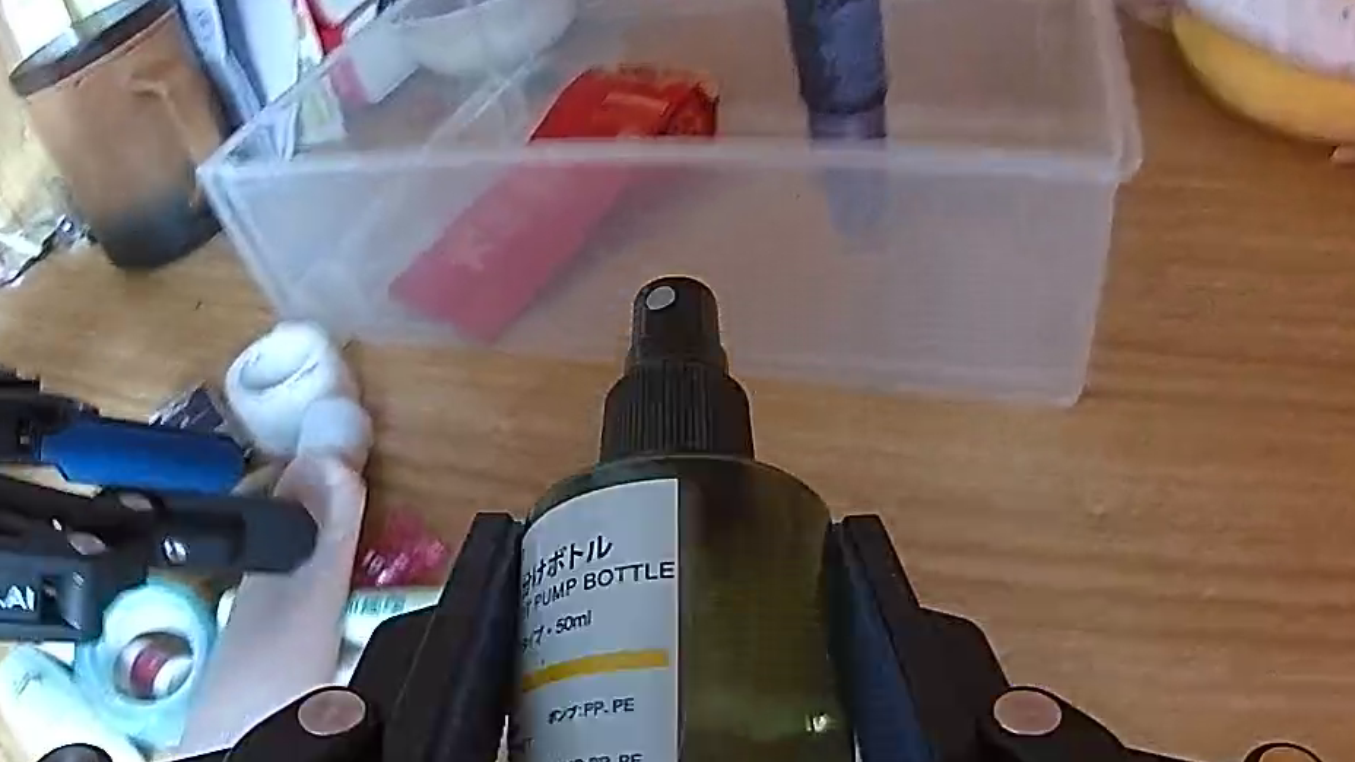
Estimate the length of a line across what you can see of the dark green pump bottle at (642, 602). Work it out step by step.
Actual span: about 3.4 cm
Edges: (523, 605), (825, 598)
Apparent span = sqrt((825 - 523)^2 + (605 - 598)^2) = 302 px
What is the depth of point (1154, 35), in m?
0.348
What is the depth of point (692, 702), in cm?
8.4
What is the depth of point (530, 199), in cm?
21.9
